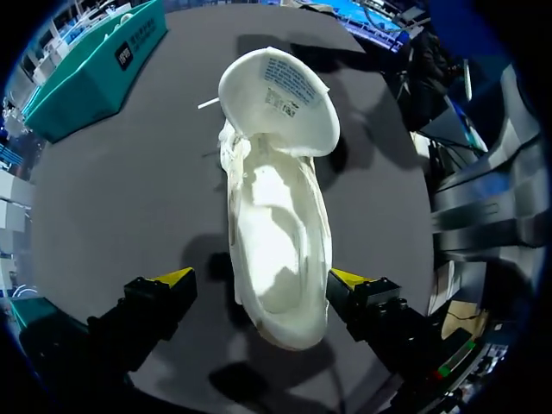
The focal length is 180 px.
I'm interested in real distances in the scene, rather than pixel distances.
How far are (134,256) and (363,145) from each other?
38.6 cm

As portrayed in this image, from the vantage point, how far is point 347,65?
0.314m

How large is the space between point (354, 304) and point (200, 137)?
0.255 m

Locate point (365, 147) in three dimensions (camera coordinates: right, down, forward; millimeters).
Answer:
(158, -99, 264)

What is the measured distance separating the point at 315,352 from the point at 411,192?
31.4cm

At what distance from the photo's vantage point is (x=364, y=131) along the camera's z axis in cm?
27.1

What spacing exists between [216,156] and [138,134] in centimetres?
15.0

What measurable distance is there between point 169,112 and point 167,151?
76mm

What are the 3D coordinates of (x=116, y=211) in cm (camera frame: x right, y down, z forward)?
(-22.5, 0.8, 19.5)

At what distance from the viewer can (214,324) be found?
18.9 centimetres

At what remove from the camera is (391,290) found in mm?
59

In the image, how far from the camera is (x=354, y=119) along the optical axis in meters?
0.274

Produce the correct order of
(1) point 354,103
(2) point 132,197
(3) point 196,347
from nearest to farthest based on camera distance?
(3) point 196,347 → (2) point 132,197 → (1) point 354,103

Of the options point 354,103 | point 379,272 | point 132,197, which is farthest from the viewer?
point 354,103

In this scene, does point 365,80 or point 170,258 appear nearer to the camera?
point 170,258

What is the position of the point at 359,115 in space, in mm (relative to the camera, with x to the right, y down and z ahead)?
(164, -169, 278)

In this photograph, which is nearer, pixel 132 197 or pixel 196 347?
pixel 196 347

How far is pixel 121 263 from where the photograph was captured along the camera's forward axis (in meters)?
0.183

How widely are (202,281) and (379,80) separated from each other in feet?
1.855

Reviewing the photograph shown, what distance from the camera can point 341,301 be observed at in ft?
0.268

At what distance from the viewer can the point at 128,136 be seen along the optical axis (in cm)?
21.6

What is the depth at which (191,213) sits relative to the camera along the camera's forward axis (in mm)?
211

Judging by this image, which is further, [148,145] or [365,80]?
[365,80]
